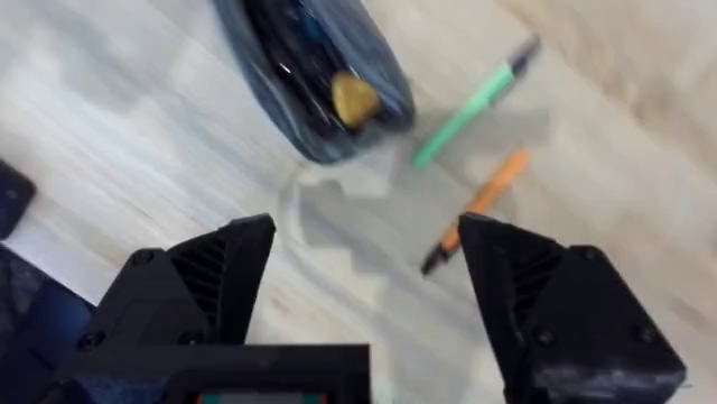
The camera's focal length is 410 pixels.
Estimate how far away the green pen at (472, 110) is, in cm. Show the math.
Real size ≈ 14.6 cm
Edges: (415, 168), (539, 44)
Apparent size = √((539 - 415)² + (168 - 44)²) = 175 px
Distance = focal length · real size / apparent size = 410 · 14.6 / 175 = 34.2 cm
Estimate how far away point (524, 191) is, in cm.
36.7
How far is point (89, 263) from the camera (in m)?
0.393
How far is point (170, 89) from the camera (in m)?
0.360
